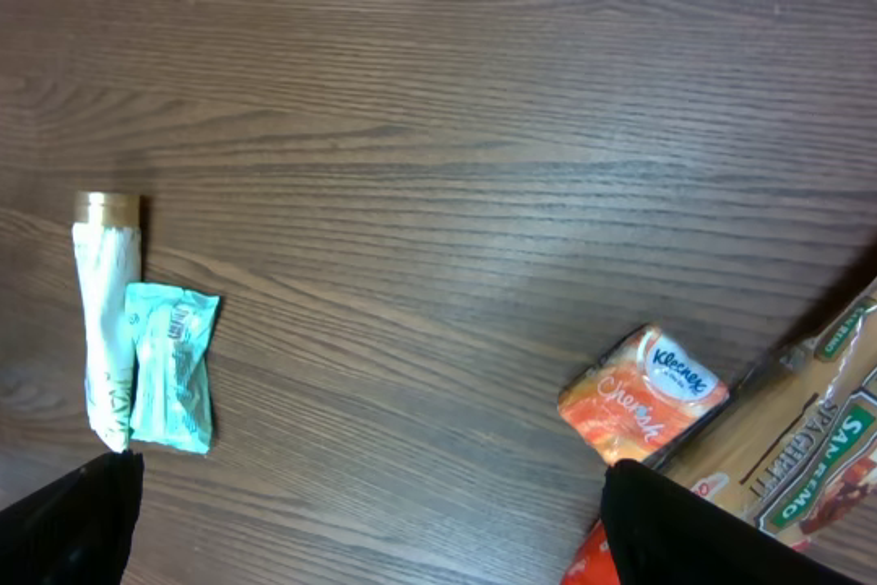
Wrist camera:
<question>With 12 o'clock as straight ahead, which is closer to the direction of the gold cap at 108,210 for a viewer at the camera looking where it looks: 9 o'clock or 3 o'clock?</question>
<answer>9 o'clock</answer>
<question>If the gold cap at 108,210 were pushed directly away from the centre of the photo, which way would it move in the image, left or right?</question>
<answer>left</answer>
